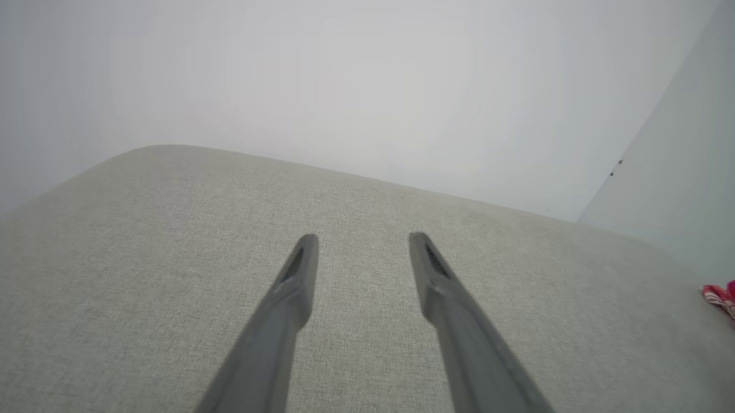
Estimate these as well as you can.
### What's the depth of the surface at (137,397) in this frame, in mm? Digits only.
165

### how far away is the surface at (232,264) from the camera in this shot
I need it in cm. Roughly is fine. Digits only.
27

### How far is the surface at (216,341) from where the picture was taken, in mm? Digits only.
203

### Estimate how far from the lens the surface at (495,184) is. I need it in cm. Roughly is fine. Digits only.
73

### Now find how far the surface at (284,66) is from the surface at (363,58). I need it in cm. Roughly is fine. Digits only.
16

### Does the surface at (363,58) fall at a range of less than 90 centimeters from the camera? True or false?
true

